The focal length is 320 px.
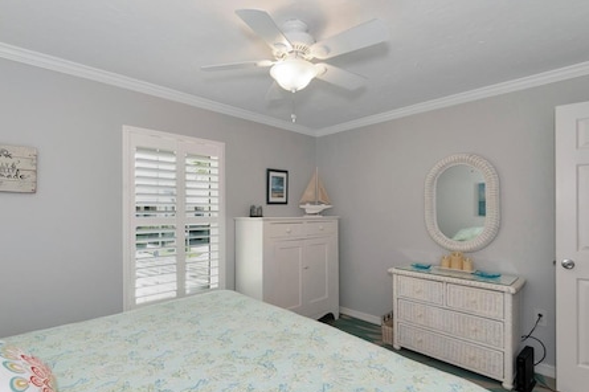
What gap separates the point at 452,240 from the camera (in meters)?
3.23

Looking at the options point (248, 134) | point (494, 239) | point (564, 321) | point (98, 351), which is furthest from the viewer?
point (248, 134)

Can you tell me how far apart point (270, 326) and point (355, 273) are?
93.0 inches

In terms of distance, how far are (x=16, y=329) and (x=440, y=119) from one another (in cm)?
393

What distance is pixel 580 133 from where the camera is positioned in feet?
7.92

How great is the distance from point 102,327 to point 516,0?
111 inches

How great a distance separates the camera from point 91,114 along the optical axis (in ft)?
8.10

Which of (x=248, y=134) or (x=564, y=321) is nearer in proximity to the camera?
(x=564, y=321)

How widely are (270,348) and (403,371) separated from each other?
0.59 m

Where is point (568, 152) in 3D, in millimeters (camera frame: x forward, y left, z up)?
(2457, -1948, 309)

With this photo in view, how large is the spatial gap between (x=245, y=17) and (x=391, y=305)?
3317 mm

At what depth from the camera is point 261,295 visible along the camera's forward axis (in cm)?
315

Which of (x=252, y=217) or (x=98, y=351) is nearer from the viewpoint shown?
(x=98, y=351)

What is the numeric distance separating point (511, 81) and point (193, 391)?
325 centimetres

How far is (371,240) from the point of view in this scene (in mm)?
3883

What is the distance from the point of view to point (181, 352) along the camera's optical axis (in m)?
1.49

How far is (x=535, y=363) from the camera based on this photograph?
2.78m

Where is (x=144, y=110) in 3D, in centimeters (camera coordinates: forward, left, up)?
(277, 133, 75)

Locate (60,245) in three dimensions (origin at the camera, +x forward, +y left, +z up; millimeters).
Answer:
(2295, 1740, -367)

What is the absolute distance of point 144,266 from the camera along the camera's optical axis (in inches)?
108

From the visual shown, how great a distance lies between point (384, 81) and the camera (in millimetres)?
2801

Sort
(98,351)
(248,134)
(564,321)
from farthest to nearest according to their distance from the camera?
(248,134)
(564,321)
(98,351)
